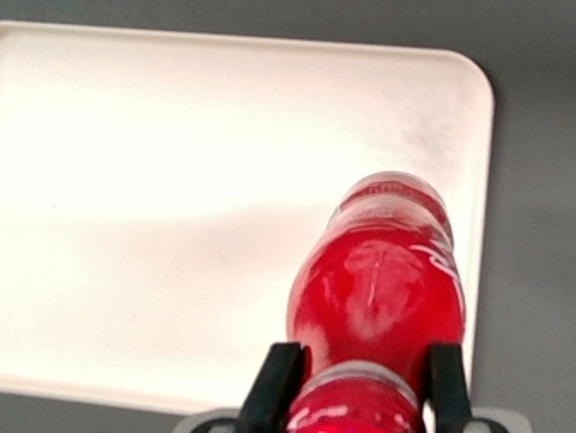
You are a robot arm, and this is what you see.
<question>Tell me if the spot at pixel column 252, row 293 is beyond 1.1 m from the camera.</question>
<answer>no</answer>
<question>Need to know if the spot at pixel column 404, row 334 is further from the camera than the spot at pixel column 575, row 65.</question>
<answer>no</answer>
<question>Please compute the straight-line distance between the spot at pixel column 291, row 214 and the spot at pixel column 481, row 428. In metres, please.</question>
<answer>0.361 m</answer>
